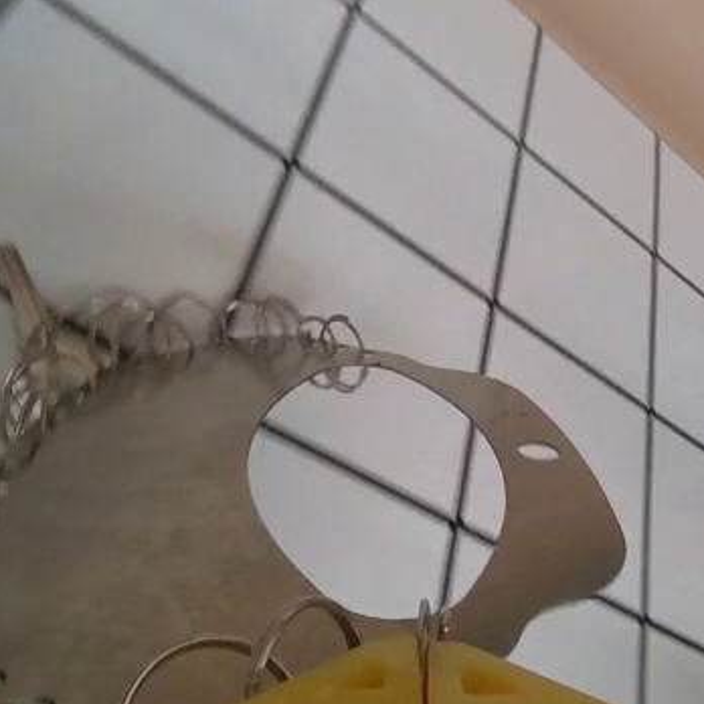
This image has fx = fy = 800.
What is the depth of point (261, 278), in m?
0.263
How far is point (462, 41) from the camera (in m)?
0.386
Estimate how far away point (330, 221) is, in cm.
29.1
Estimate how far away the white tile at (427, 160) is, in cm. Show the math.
True size ≈ 9.2 cm
Endpoints: (330, 91), (503, 214)
Size in the image = sqrt((503 - 330)^2 + (214 - 91)^2) = 212 px
Distance from the camera = focal length * true size / size in the image = 800 * 9.2 / 212 = 34.7 cm
